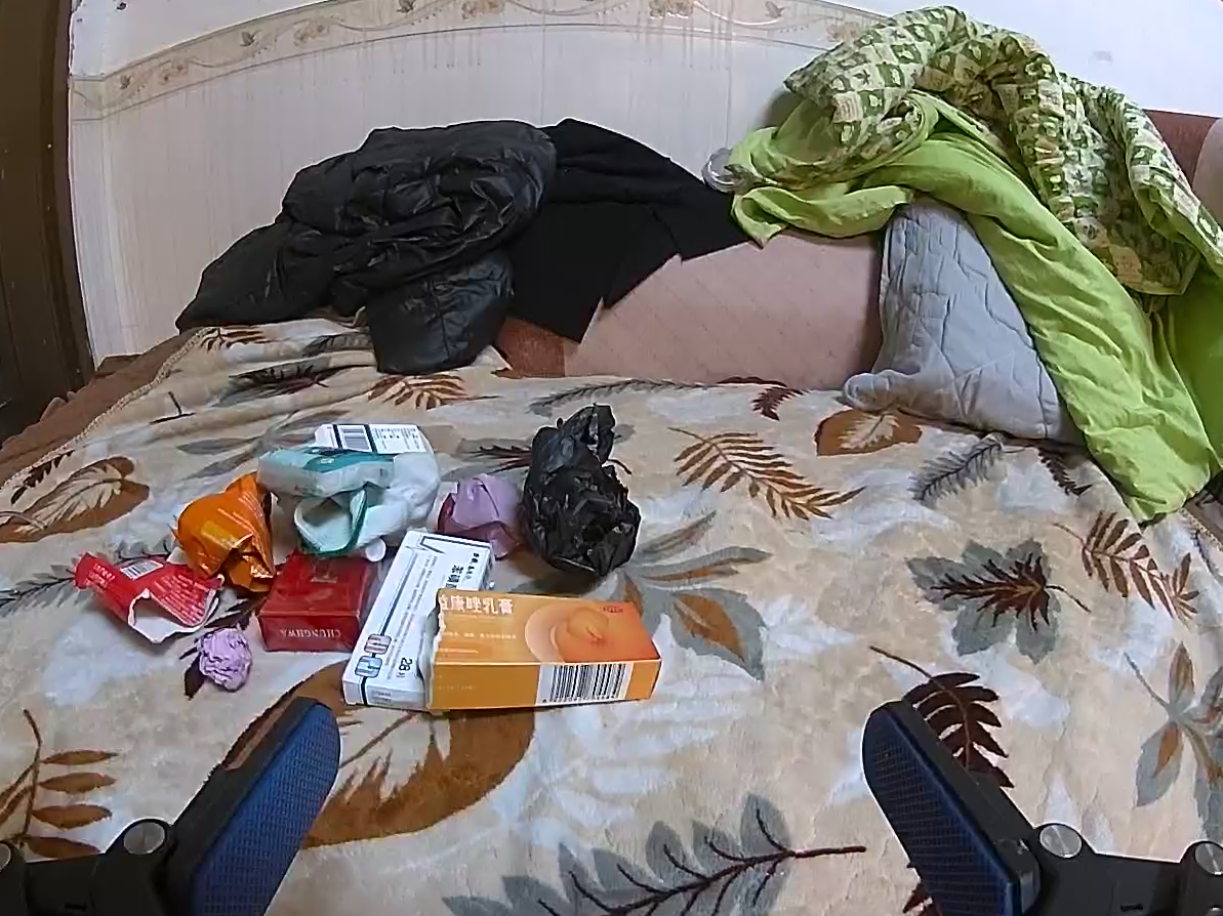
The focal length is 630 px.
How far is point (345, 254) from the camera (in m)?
0.67
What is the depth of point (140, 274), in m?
0.92
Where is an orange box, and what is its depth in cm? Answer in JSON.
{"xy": [502, 648], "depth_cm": 26.6}
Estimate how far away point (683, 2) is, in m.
0.75
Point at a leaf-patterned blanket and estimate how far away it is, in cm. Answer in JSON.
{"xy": [645, 912], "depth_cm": 19.2}
